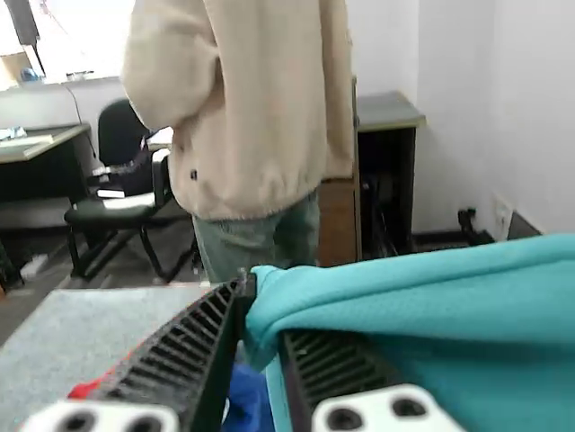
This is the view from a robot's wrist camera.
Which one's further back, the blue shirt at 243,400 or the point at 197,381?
The blue shirt at 243,400
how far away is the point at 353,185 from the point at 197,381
About 1.23 metres
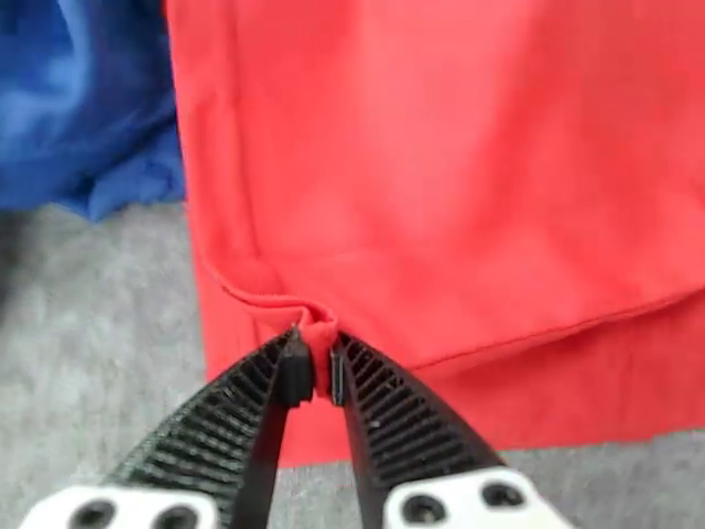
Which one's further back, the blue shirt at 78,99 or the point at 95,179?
The point at 95,179
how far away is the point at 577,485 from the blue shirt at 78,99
About 0.20 metres
